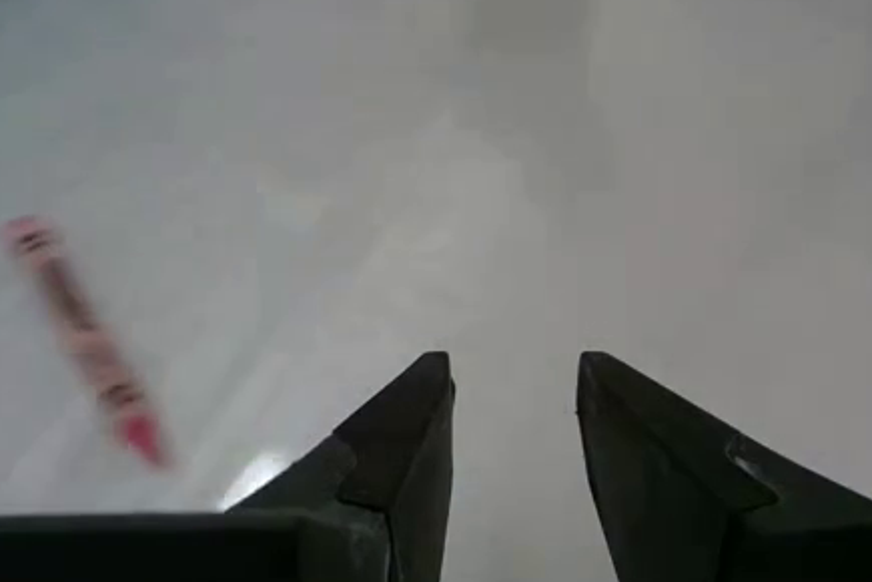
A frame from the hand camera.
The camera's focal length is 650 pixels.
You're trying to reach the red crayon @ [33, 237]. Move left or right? left
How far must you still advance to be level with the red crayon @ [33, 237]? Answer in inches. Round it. 4 inches
